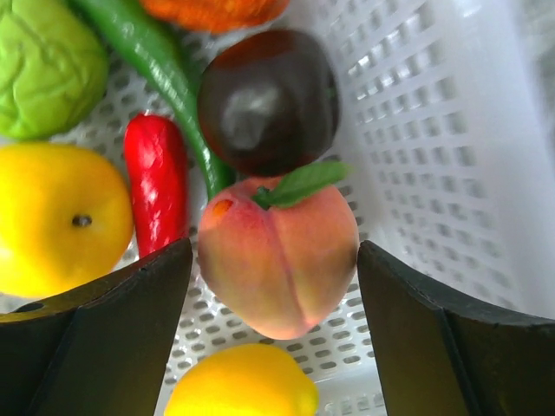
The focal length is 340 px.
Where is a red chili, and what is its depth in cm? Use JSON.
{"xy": [154, 152], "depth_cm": 17.0}
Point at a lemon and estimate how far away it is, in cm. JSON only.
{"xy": [249, 379], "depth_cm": 17.4}
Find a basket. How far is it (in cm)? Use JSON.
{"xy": [446, 129], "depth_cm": 10.5}
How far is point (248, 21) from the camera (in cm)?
14.3
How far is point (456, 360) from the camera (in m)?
0.062
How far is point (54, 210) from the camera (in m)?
0.148
